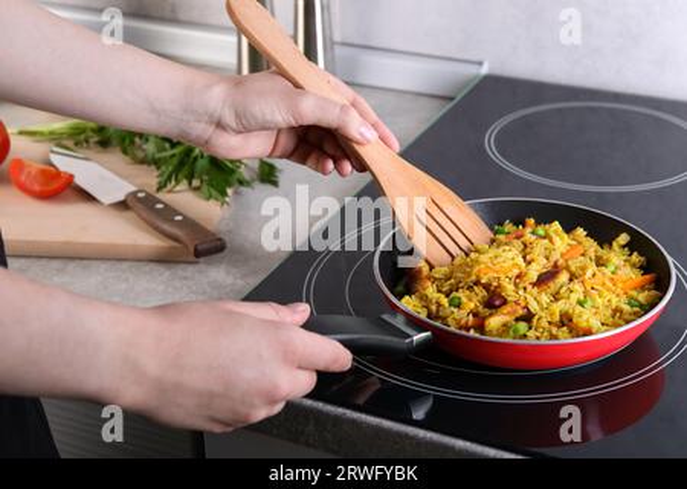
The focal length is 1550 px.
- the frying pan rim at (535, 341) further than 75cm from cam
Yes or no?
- Yes
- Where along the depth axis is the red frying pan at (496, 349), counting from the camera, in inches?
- 48.2in
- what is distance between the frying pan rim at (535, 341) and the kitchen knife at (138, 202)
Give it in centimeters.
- 48.3cm
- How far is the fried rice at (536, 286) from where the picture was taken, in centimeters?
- 128.4cm
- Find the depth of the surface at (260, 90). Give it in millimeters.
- 1350mm
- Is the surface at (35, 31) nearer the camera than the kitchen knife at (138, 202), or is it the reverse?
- The surface at (35, 31)
